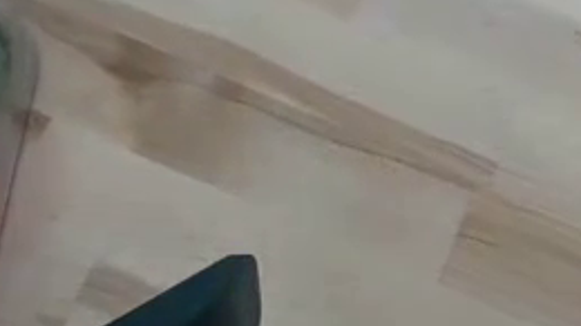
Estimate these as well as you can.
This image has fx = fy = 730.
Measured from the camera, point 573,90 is 30.1 cm away.
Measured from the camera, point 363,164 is 30.5 cm away.
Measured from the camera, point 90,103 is 32.2 cm away.
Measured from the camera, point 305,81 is 31.5 cm away.
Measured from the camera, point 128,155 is 31.6 cm away.
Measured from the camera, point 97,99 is 32.3 cm away.
